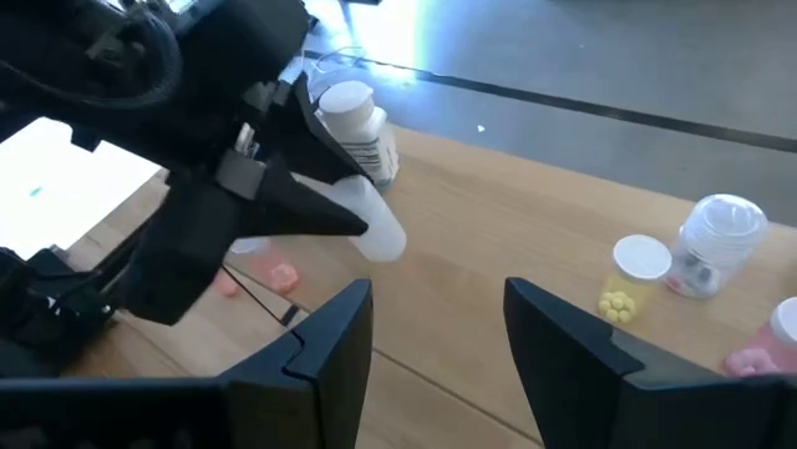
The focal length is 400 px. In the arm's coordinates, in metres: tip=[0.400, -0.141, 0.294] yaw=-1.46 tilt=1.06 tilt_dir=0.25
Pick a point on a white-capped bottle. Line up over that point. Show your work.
White-capped bottle: pixel (634, 277)
Where the gripper would land: (490, 428)
Gap right in the picture ≈ 0.082 m
Gap up in the picture ≈ 0.050 m
Picture right, in the arm's axes = (cos(yaw), sin(yaw)) = (cos(-1.46), sin(-1.46)) = (0.111, -0.994)
Picture up, in the arm's axes = (-sin(yaw), cos(yaw)) = (0.994, 0.111)
Move = gap right × picture right + gap up × picture up = 0.082 × (0.111, -0.994) + 0.050 × (0.994, 0.111) = (0.059, -0.076) m
Goal = tip + move = (0.400, -0.141) + (0.059, -0.076) = (0.459, -0.217) m
Length of the move = √(0.059² + (-0.076)²) = 0.096 m
Lined up before the move (within 0.02 m)? 0.096 ≥ 0.02, so no
